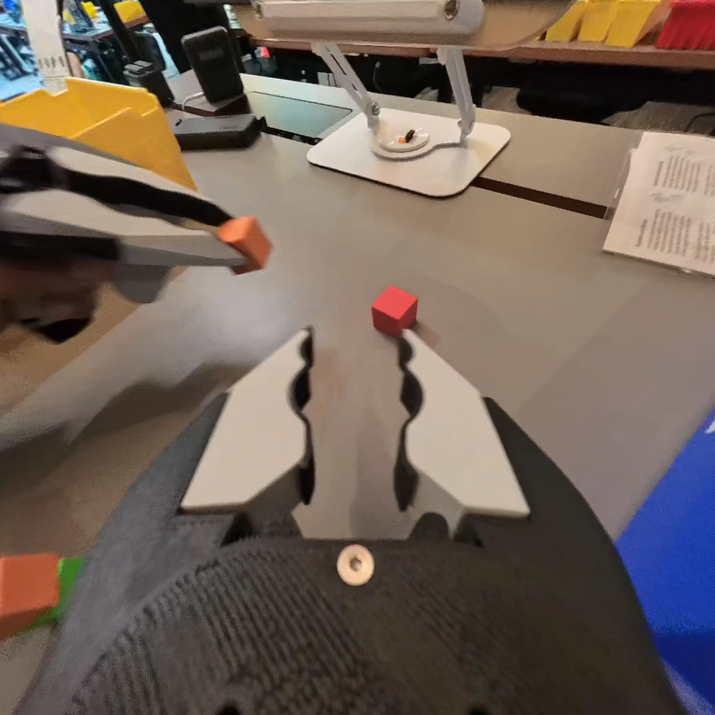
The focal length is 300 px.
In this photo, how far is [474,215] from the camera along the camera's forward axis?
0.996 feet

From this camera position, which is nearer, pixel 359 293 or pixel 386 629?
pixel 386 629

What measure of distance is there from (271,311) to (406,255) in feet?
0.447

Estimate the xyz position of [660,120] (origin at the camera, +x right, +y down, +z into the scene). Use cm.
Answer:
(198.7, -155.5, 196.5)

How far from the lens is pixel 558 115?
4.789 ft

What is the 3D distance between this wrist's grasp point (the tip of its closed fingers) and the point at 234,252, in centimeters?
9.9

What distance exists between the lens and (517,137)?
369mm

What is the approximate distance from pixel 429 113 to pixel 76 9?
5211 mm

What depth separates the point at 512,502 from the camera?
0.064 metres

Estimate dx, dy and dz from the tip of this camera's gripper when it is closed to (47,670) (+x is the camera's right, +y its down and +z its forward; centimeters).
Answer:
(-4.4, 5.9, -11.0)

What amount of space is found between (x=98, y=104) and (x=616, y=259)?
2.005 feet

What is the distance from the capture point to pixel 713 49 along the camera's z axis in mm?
899

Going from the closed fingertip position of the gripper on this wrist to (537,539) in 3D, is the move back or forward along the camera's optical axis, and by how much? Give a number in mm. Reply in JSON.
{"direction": "back", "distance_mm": 95}

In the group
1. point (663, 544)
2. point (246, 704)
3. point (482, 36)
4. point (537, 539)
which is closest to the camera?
point (246, 704)

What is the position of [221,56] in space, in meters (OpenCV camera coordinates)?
(-0.233, -0.517, 0.514)

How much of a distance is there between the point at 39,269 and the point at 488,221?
33.7cm

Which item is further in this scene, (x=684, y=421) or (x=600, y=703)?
(x=684, y=421)

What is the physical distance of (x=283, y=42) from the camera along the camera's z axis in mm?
1620

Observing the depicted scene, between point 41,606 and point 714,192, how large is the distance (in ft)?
1.843

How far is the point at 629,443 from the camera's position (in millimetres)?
176

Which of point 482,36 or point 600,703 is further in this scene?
point 482,36

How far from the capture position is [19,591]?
0.137m

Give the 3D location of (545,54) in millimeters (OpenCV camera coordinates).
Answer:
(679, -1093, 1084)

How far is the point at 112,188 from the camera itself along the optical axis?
17.4cm

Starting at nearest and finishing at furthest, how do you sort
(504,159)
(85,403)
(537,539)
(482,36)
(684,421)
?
(537,539), (684,421), (482,36), (85,403), (504,159)

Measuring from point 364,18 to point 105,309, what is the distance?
340 mm

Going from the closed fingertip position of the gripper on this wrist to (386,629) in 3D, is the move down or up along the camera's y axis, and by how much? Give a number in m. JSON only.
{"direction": "down", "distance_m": 0.053}
